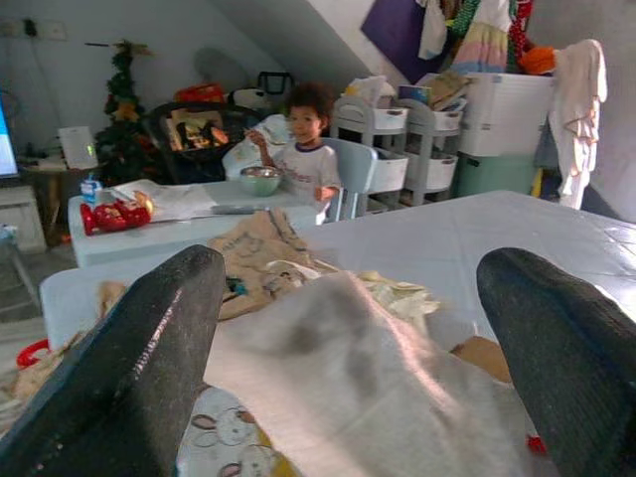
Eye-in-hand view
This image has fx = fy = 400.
The z-distance from the camera to pixel 613,284 is 441 millimetres.
From the lens, pixel 98,335 is about 63 millimetres away.
Depth comparison of pixel 277,162 and pixel 510,270: the farther is pixel 277,162.
Measured from the camera, pixel 268,197 is 1442 millimetres away.
The z-distance from the camera to pixel 204,327 is 86 millimetres.
Along the camera's viewing axis, pixel 290,234 is 376 millimetres out.
The segment joining pixel 268,197 and pixel 613,284 has a length of 1131 millimetres.
